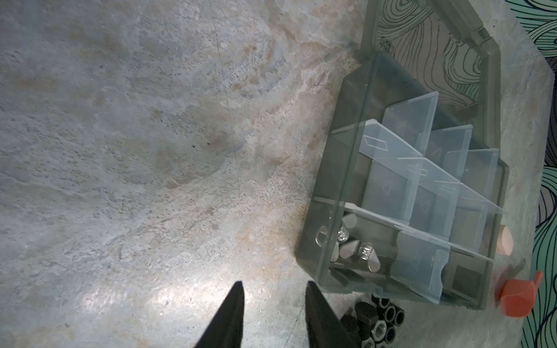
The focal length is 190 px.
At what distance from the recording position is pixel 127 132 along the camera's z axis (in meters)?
0.137

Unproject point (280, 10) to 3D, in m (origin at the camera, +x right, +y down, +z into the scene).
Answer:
(0.006, -0.146, 0.182)

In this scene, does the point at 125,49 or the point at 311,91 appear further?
the point at 311,91

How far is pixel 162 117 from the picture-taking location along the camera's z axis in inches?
5.73

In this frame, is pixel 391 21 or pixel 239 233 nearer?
pixel 239 233

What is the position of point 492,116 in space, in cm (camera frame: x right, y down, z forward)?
(35.6, -9.5, 31.9)

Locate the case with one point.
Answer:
(340, 180)

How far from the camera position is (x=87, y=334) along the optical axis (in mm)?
132

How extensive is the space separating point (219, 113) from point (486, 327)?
0.615m

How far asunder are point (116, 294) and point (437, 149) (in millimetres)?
346

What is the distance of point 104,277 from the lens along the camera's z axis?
0.135 m

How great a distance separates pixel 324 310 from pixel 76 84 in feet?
0.609

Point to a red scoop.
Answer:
(518,298)

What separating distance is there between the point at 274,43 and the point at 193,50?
73 mm

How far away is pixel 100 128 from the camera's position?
131 mm

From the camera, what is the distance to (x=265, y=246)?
0.184 meters

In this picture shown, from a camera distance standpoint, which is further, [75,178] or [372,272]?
[372,272]

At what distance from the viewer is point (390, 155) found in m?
0.203

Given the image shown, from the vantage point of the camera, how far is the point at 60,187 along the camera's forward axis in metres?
0.124
